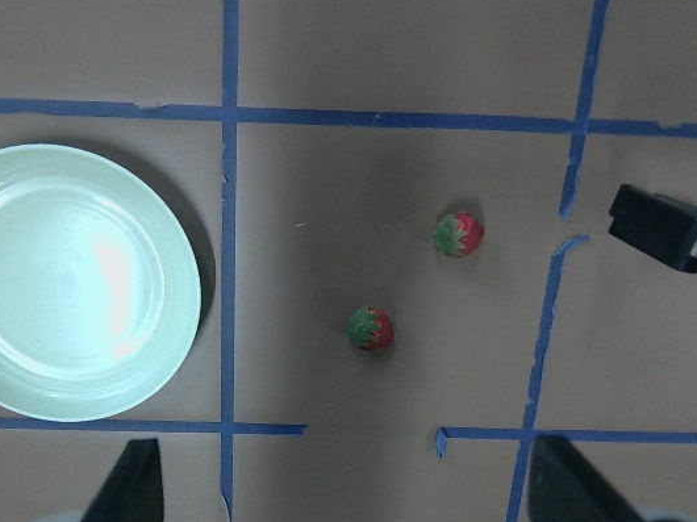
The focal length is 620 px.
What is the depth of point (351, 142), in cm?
41.8
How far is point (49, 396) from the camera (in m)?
0.458
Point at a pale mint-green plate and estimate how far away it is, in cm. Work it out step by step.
Location: (54, 274)
Opposite edges: (55, 146), (55, 420)
Apparent size = 420 - 146 = 274 px
Real size ≈ 19.8 cm
Depth = focal length × real size / apparent size = 620 × 19.8 / 274 = 44.8 cm
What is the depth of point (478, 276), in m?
0.449
